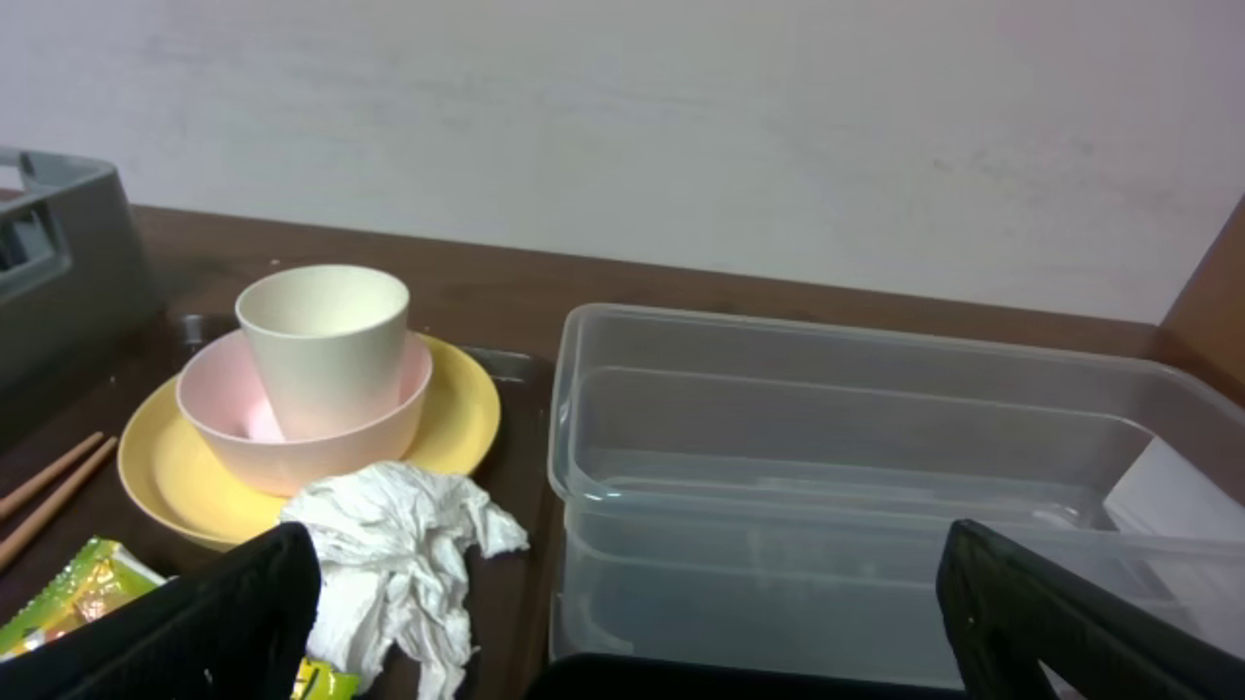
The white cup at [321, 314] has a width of 2.8 inches.
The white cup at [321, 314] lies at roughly 12.4 inches from the camera.
